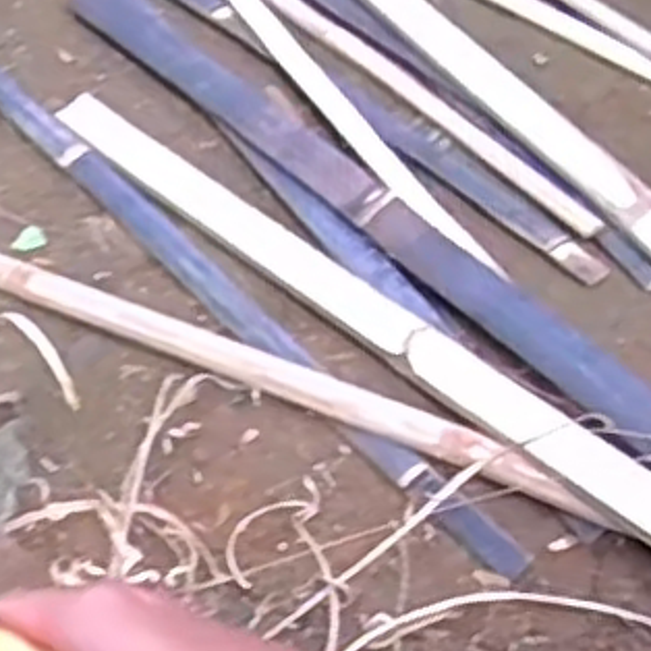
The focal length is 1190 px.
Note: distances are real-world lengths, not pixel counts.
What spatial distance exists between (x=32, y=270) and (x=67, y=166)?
11.5 cm

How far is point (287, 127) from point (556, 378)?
0.333 metres

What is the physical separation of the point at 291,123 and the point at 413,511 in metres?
0.376

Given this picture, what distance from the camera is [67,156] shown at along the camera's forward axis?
3.477 feet

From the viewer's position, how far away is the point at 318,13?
45.94 inches

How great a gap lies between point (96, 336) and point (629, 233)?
45.1 cm

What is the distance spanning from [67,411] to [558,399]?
1.231ft

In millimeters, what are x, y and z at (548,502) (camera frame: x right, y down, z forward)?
(162, 129, 868)

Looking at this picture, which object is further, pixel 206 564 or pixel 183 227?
pixel 183 227

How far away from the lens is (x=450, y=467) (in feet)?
2.905

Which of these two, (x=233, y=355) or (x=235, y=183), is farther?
(x=235, y=183)

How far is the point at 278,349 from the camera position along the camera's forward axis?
95.6 cm

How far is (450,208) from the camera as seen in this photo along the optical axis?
3.346ft

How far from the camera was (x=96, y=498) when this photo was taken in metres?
0.887

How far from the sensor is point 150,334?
0.961m

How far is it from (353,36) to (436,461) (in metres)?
0.464

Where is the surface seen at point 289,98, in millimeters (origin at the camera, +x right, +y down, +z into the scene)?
(-34, -210, 1100)

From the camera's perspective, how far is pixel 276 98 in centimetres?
109.7

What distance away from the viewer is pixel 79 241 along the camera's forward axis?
1030 mm

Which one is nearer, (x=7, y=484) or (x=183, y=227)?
(x=7, y=484)

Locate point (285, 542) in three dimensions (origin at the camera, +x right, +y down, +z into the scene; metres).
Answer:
(-0.029, 0.155, 0.864)

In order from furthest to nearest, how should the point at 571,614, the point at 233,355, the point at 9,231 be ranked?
the point at 9,231 → the point at 233,355 → the point at 571,614

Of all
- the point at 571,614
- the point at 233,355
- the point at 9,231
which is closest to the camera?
the point at 571,614
